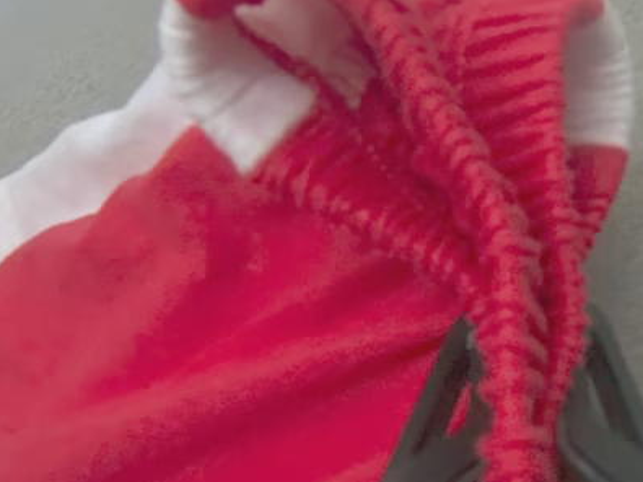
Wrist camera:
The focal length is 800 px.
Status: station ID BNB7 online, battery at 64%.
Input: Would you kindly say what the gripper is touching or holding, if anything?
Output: Red ribbed fabric
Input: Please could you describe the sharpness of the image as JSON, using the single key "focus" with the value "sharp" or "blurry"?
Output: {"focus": "blurry"}
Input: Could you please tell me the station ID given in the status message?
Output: The station ID is BNB7.
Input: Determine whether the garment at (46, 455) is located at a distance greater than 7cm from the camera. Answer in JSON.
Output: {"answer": true}
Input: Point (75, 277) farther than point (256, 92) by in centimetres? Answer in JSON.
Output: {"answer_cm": 7.1}
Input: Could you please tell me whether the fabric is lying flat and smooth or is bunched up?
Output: Bunched up and wrinkled
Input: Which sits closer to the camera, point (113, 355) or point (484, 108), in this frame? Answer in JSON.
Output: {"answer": "point (484, 108)"}
